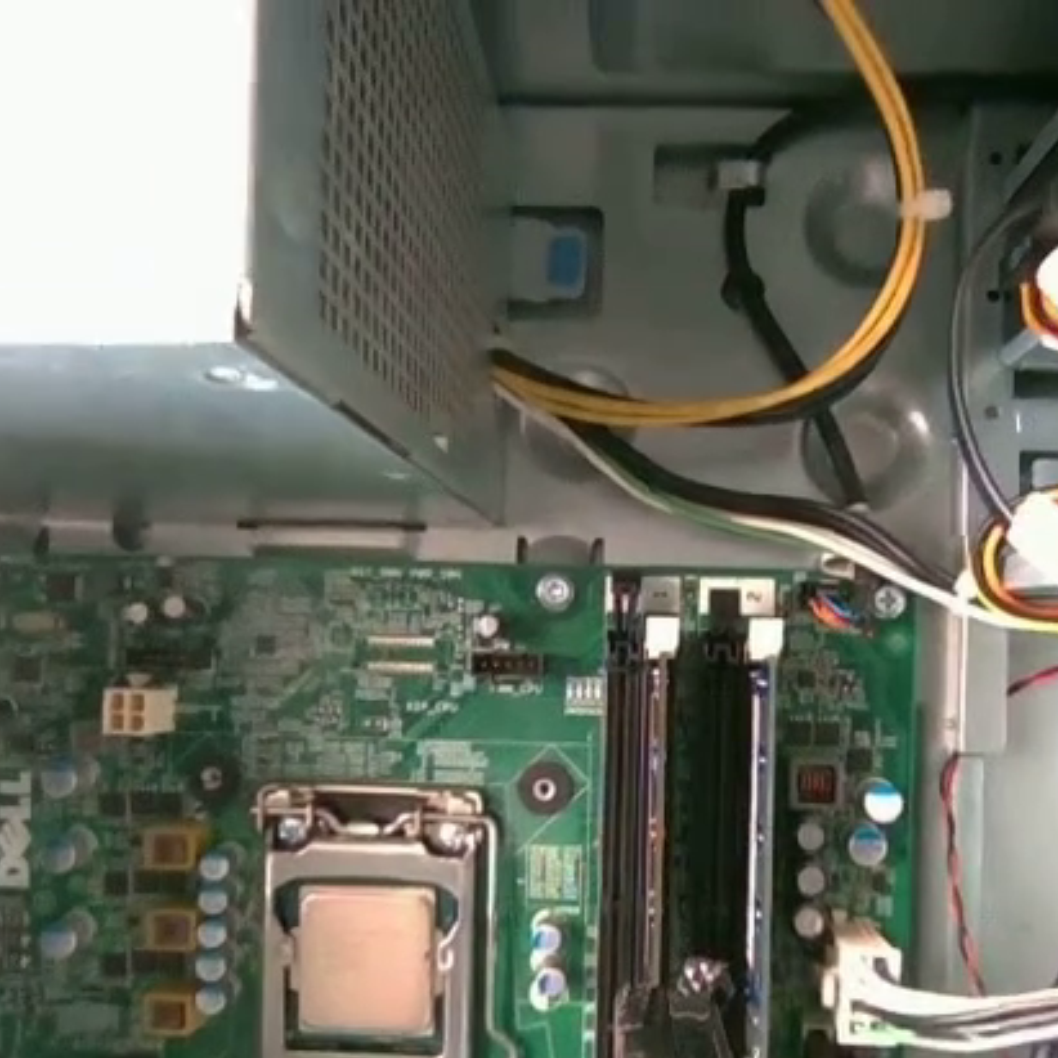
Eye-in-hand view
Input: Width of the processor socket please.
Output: Looks like 32 millimeters.
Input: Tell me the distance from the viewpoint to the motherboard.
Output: The depth is 226 millimeters.
